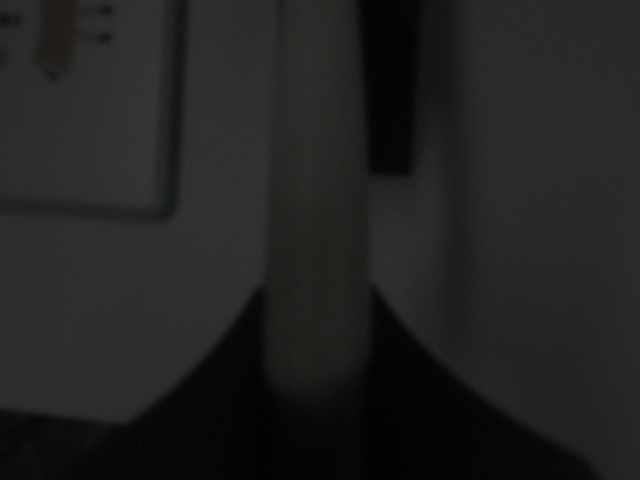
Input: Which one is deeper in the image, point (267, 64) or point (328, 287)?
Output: point (267, 64)
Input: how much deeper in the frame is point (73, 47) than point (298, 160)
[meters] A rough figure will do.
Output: 0.21 meters
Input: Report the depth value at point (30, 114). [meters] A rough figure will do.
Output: 0.29 meters
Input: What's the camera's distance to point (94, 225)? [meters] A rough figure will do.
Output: 0.30 meters
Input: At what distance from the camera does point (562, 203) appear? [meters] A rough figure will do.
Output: 0.26 meters
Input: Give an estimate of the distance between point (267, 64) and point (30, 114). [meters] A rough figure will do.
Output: 0.14 meters
